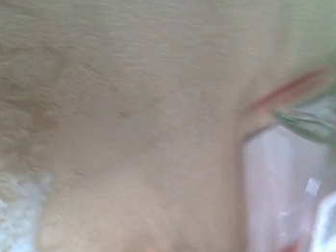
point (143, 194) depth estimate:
0.130 metres
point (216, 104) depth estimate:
0.128 metres
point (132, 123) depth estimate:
0.113 metres
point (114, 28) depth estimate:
0.097 metres
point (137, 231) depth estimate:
0.138 metres
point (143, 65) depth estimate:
0.106 metres
